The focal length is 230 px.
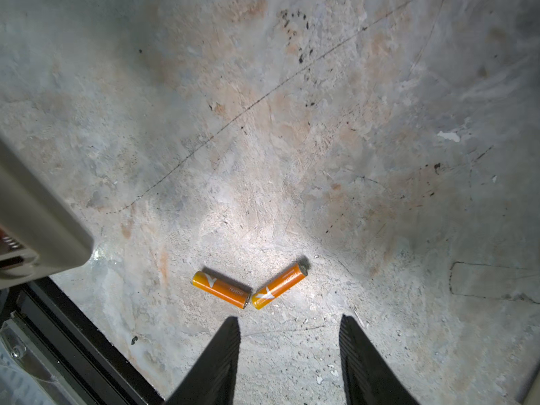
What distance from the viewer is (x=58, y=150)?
210mm

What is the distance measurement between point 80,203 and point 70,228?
11.3cm

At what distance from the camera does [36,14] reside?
199mm

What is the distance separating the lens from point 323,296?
5.95 inches

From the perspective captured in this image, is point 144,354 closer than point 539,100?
No

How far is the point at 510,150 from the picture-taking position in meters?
0.109

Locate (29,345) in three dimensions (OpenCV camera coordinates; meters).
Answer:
(-0.239, 0.134, 0.251)

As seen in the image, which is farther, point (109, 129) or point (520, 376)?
point (109, 129)

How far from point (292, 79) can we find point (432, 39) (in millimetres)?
78

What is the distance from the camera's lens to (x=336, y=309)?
0.149 metres

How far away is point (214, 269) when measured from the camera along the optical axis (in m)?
0.176

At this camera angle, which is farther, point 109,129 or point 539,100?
point 109,129

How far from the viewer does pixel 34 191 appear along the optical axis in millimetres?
102

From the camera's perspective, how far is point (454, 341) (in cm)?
12.8

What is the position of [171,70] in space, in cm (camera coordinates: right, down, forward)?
(-6.9, -8.8, 16.6)

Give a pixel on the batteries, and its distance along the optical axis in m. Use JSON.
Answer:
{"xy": [222, 284], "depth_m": 0.169}

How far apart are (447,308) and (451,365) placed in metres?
0.034

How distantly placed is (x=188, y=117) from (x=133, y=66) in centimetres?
5.7
